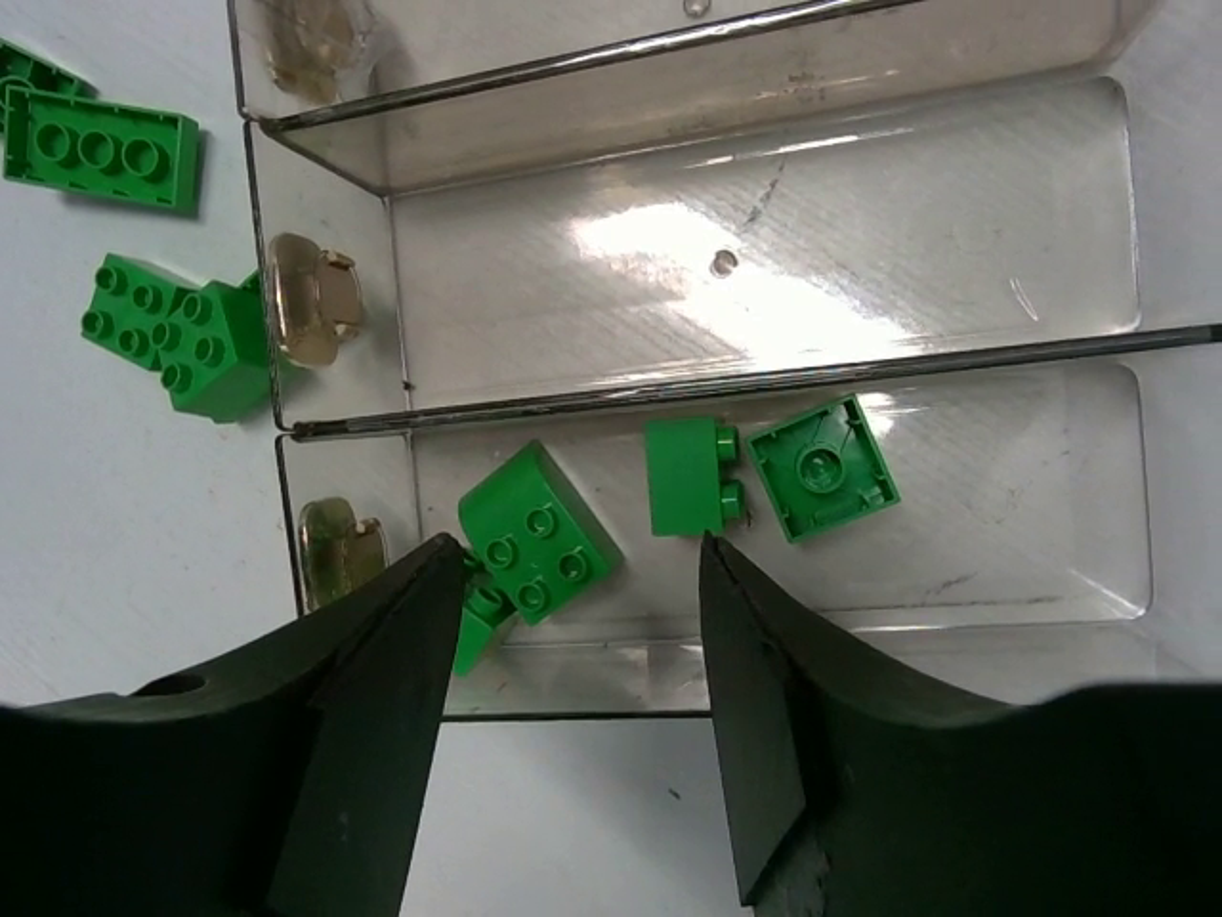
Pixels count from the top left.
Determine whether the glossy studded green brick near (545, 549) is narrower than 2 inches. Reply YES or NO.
YES
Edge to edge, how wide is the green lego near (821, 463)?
approx. 1.3 inches
